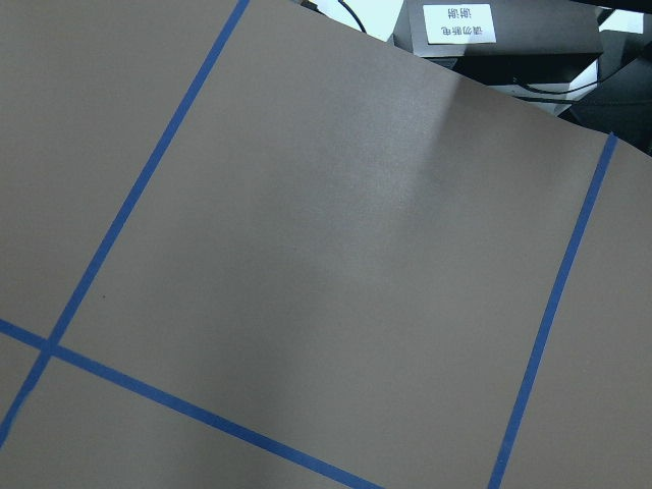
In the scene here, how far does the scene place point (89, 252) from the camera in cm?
42.1

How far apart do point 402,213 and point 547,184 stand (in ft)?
0.49

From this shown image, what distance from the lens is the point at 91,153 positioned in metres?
0.44

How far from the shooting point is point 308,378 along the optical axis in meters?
0.41

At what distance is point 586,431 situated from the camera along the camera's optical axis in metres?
0.42

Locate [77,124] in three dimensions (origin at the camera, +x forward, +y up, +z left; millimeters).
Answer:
(443, 111, 235)

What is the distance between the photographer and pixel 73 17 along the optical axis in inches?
18.25

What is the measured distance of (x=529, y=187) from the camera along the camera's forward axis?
463 millimetres

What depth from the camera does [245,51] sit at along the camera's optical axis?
0.47 meters

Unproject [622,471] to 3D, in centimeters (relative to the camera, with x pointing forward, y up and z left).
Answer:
(41.8, -20.5, -26.5)

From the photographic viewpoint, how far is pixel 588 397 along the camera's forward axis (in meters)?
0.43

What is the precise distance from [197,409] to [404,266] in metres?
0.22

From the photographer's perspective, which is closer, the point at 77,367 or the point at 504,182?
the point at 77,367

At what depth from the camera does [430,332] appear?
1.409ft

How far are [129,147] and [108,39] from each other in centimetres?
11.6

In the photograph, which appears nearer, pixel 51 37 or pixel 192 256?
pixel 192 256

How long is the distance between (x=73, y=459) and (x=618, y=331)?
0.50 metres

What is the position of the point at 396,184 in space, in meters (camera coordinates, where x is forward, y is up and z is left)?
(0.454, 0.056, -0.068)

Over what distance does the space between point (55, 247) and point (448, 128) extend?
38.6 centimetres

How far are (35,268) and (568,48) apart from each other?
603 mm

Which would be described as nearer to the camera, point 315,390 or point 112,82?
point 315,390
